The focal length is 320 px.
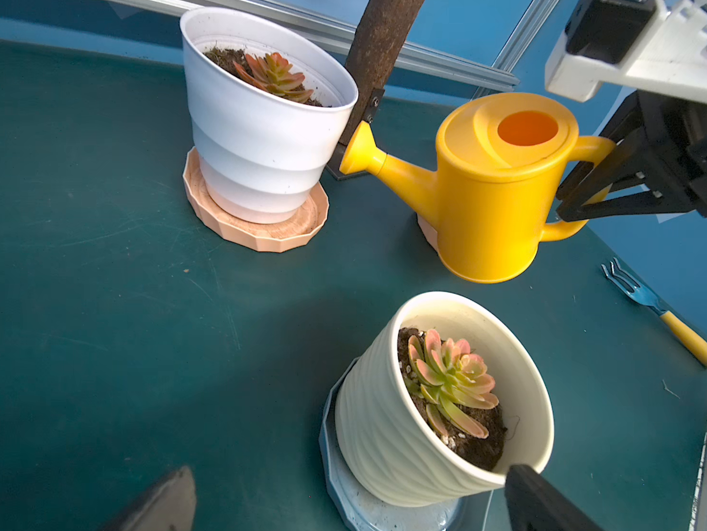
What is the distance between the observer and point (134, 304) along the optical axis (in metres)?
0.22

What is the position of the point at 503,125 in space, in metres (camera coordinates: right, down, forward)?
(0.115, -0.100, 0.251)

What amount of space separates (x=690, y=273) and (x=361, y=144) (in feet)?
2.20

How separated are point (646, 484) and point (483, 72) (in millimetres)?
661

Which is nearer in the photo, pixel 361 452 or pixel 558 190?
pixel 361 452

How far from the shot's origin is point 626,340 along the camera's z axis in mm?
451

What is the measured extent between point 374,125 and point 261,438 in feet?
1.46

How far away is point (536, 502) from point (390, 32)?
389 mm

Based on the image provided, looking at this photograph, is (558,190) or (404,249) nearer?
(558,190)

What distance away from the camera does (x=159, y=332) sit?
0.21 m

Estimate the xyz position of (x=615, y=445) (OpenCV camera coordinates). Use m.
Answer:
(0.269, 0.174, 0.325)

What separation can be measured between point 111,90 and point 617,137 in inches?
17.59

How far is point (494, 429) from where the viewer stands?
7.37 inches

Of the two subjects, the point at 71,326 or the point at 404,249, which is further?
the point at 404,249

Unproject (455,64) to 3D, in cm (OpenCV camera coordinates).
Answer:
(19.0, -34.8, 61.1)

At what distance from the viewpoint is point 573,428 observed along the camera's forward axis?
1.033ft

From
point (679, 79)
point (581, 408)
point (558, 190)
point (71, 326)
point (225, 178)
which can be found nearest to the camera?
point (679, 79)

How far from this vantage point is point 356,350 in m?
0.27

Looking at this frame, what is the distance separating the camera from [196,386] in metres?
0.20

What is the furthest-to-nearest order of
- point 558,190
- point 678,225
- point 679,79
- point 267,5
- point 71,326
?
point 678,225, point 267,5, point 558,190, point 71,326, point 679,79

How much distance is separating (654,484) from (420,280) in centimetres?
30.2

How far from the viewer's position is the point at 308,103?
0.928 ft

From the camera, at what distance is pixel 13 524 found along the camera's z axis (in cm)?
14.0
